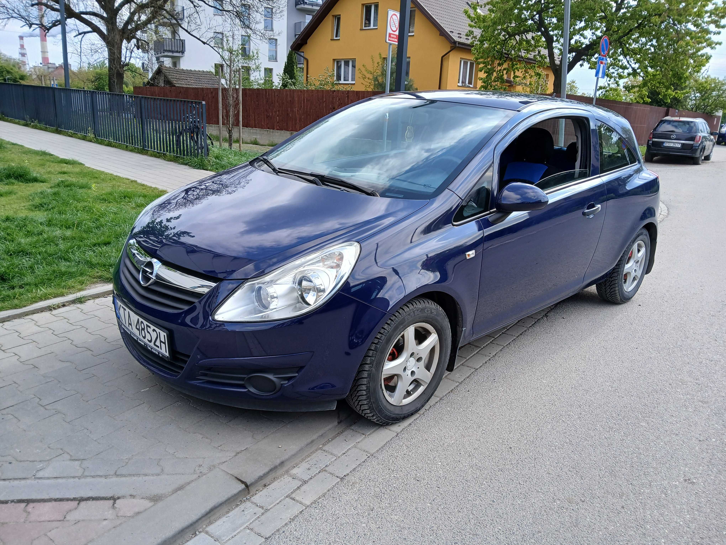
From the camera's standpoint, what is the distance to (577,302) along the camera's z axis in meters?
5.46

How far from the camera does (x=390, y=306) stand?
290 centimetres

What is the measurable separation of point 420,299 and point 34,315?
9.73 feet

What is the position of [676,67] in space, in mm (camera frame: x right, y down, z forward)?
(12296, -8036, 23500)

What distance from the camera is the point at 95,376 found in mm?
3543

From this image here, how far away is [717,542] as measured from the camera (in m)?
2.51

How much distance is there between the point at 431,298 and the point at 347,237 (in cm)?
65

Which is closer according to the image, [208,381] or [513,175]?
[208,381]

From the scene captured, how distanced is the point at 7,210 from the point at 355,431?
222 inches

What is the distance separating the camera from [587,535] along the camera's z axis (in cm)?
253

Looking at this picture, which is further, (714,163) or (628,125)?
(714,163)

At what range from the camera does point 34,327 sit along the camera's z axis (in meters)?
4.18

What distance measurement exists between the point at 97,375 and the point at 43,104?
1748 centimetres

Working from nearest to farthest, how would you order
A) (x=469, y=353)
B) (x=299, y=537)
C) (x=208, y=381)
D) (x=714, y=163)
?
(x=299, y=537) < (x=208, y=381) < (x=469, y=353) < (x=714, y=163)

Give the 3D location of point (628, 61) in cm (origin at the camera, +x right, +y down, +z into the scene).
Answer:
(1085, -861, 2450)

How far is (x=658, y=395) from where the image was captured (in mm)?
3797

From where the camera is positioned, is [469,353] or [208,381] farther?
[469,353]

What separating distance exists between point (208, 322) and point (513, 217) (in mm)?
1930

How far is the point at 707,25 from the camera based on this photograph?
23719 mm

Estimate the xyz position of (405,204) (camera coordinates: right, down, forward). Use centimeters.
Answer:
(23, -37, 326)

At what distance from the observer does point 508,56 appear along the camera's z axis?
2584cm

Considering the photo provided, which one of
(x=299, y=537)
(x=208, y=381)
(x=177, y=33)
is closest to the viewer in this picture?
(x=299, y=537)

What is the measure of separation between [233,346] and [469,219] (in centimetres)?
151
